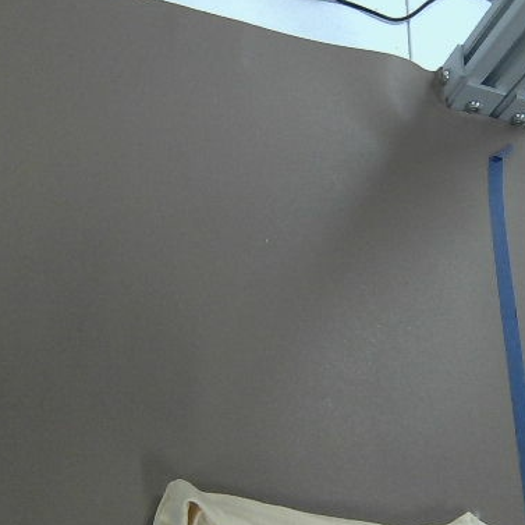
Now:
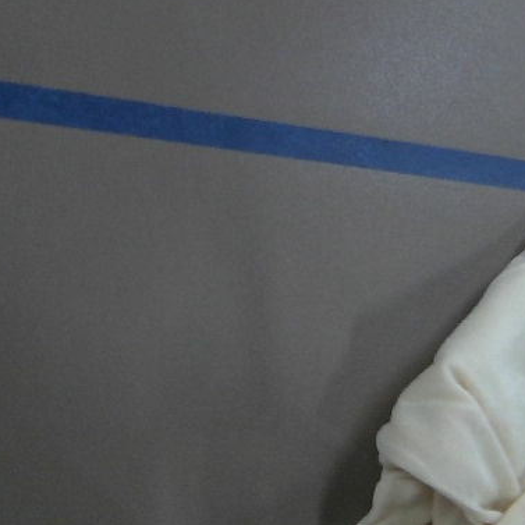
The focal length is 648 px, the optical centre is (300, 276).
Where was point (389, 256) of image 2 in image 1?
out of view
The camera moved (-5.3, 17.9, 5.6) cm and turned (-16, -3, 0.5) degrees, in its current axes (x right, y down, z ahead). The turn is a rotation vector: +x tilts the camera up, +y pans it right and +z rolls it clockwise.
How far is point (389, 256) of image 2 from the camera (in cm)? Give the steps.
In image 1: out of view, so can't triangulate
Depth ≈ 18.5 cm
